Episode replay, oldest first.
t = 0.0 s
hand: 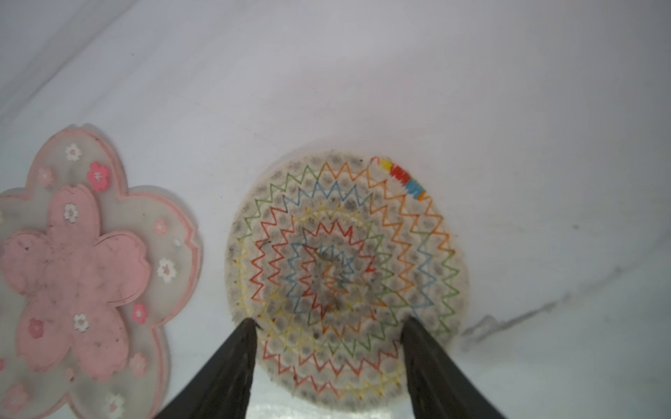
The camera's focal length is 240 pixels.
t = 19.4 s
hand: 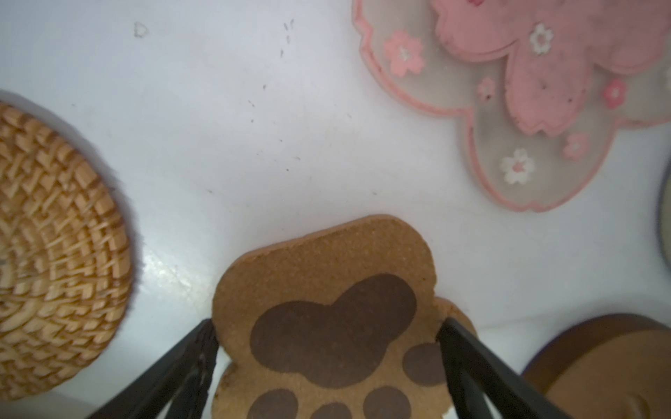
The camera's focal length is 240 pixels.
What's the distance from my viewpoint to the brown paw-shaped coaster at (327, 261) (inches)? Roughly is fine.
around 4 inches

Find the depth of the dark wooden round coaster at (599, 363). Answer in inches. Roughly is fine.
around 4 inches

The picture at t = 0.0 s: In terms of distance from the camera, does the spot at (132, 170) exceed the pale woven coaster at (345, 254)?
yes

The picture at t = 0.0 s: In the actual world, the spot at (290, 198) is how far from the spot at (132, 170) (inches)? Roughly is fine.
around 4 inches

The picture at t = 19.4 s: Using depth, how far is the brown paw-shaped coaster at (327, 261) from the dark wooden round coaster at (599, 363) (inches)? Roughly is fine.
around 5 inches

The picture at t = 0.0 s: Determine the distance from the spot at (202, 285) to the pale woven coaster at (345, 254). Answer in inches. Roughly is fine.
around 3 inches

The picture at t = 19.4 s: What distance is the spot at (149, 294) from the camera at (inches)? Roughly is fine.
around 4 inches

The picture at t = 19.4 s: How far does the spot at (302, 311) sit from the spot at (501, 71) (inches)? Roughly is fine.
around 5 inches

